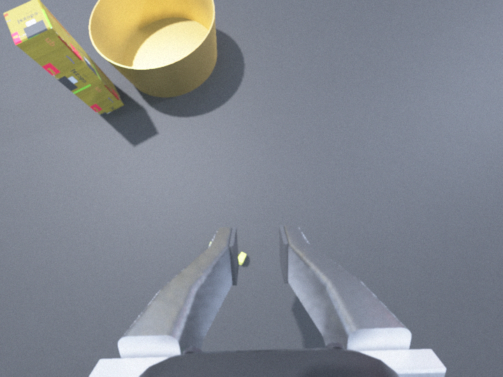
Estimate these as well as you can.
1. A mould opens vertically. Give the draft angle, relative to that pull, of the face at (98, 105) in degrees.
0 deg.
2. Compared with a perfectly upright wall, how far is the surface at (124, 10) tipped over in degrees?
8 deg.
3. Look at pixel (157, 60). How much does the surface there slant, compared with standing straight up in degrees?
90 deg.
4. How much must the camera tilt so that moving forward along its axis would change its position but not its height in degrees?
75 deg.
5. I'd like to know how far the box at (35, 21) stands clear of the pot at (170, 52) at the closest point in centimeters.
1.2 cm.
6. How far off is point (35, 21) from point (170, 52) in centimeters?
13.0 cm.
